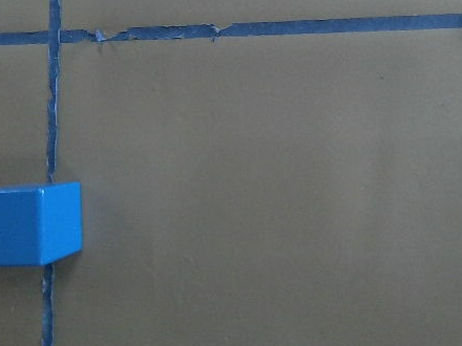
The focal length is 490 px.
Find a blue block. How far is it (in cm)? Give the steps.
Location: (26, 224)
Edge pixels: (26, 185), (29, 265)
Size in pixels = √((29 - 26)² + (265 - 185)²) = 80 px
Physical size ≈ 5.1 cm
Distance = focal length × physical size / size in pixels = 490 × 5.1 / 80 = 31.2 cm
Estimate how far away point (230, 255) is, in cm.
34.5
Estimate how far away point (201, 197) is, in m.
0.349
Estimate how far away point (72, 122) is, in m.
0.365
